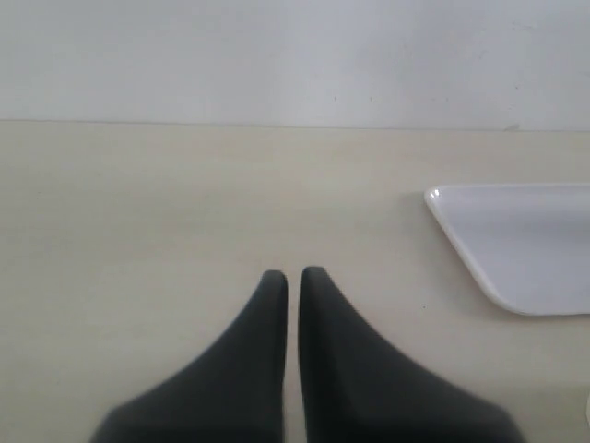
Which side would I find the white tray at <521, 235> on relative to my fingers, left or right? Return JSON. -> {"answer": "right"}
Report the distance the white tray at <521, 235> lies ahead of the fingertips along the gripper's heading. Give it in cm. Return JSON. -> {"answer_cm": 31.2}
